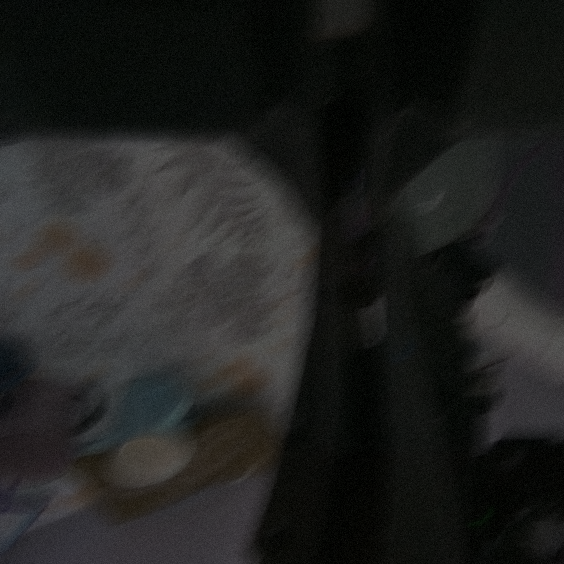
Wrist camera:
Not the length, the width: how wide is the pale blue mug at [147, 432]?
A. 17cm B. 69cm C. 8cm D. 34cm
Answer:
C
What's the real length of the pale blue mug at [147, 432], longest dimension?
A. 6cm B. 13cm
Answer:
B
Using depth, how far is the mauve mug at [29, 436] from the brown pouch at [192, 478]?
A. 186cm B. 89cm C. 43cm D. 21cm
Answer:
D
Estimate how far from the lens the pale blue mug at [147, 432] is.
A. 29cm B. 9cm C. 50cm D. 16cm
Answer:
C
